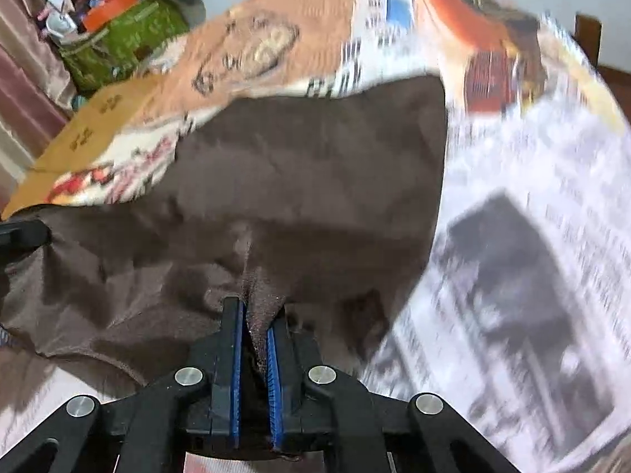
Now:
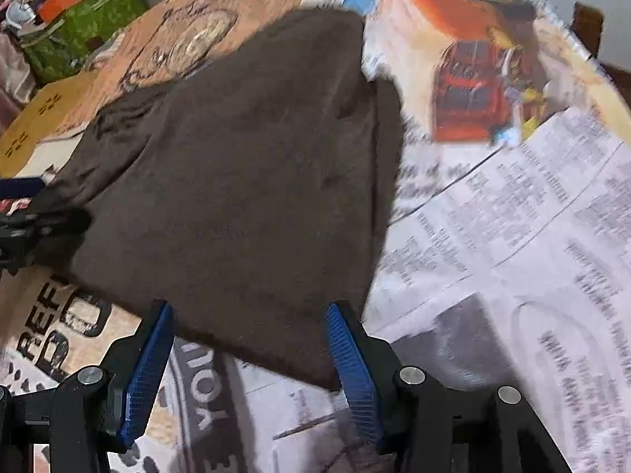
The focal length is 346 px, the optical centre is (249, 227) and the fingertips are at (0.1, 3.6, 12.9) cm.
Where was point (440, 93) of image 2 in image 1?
[468, 87]
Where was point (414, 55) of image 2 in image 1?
[447, 61]
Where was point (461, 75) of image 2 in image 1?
[482, 76]
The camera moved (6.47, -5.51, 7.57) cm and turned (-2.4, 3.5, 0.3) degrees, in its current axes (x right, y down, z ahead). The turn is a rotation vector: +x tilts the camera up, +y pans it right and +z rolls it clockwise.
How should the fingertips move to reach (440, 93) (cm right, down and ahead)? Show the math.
In image 1: (468, 87)
Lens distortion: too large to triangulate
Depth by eye ~ 16.2 cm
Right of the camera ~ 10.8 cm
Down from the camera ~ -7.5 cm
Offset = (right, down, depth) - fingertips = (10.8, -7.5, 16.2) - (0.1, 3.6, 12.9) = (10.7, -11.1, 3.3) cm
Would closing now pinch that exact spot? no
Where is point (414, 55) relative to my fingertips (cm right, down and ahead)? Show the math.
In image 1: (447, 61)
Lens distortion: too large to triangulate
Depth by eye ~ 18.9 cm
Right of the camera ~ 10.9 cm
Down from the camera ~ -11.4 cm
Offset = (right, down, depth) - fingertips = (10.9, -11.4, 18.9) - (0.1, 3.6, 12.9) = (10.8, -15.0, 6.0) cm
Would closing now pinch that exact spot? no
